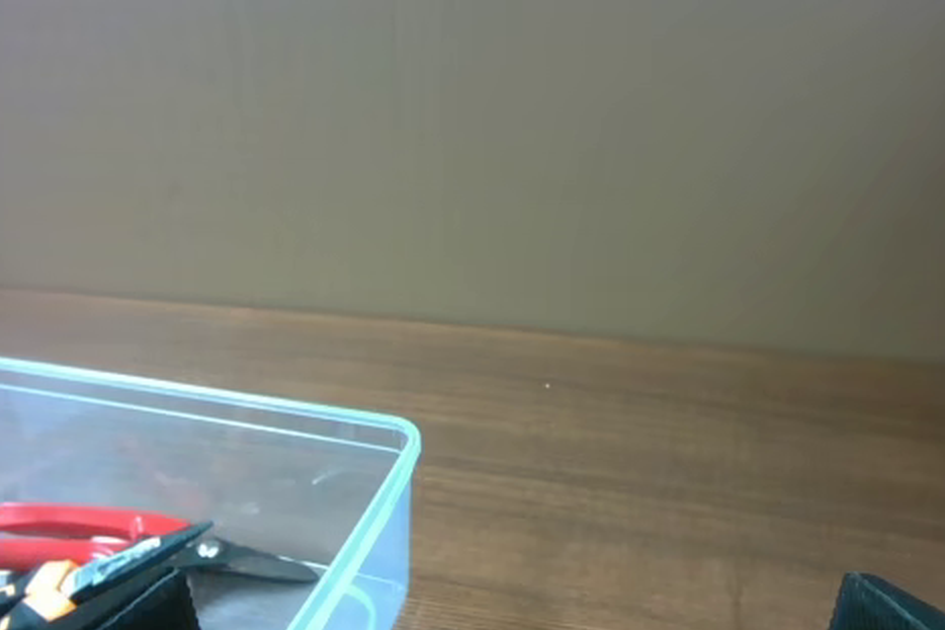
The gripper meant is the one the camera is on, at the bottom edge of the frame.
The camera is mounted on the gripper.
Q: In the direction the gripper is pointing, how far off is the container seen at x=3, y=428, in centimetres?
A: 24.7 cm
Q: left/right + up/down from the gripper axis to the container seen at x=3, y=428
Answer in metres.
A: left: 0.294 m; down: 0.117 m
